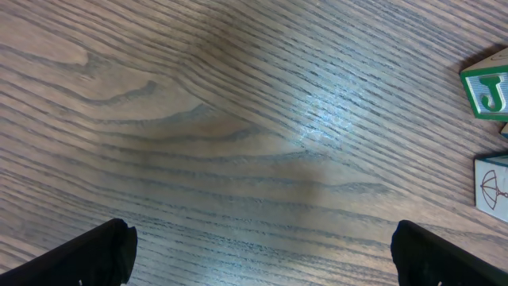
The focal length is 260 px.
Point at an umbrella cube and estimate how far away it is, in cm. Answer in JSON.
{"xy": [491, 183], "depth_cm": 14.0}
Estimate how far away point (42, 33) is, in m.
0.138
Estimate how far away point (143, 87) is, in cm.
14.3
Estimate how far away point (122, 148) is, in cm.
14.8
